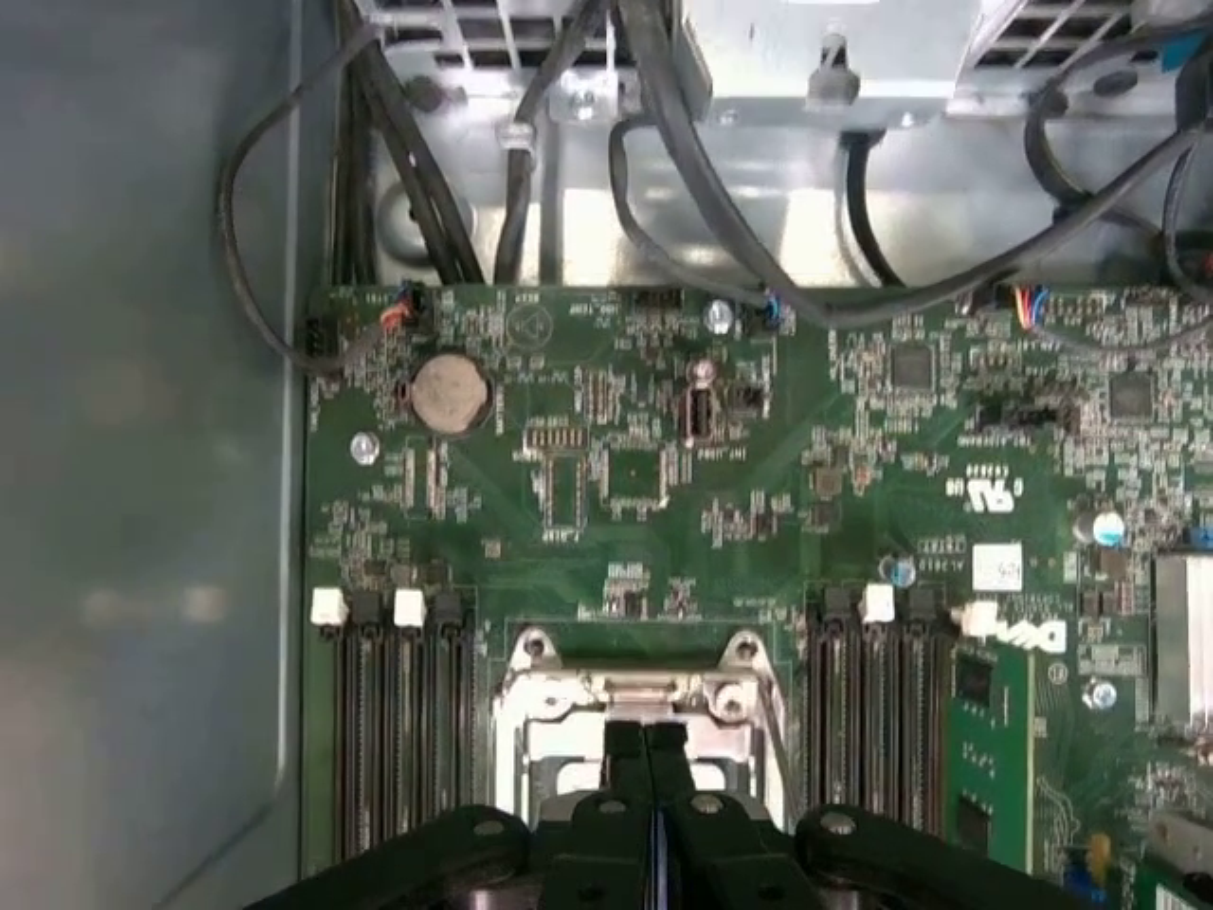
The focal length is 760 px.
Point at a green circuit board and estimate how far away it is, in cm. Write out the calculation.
Location: (592, 465)
Edge pixels: (306, 571), (1152, 609)
Apparent size = sqrt((1152 - 306)^2 + (609 - 571)^2) = 847 px
Actual size ≈ 22.5 cm
Depth = focal length * actual size / apparent size = 760 * 22.5 / 847 = 20.2 cm
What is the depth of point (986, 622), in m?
0.176
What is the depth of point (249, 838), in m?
0.176
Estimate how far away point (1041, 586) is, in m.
0.197
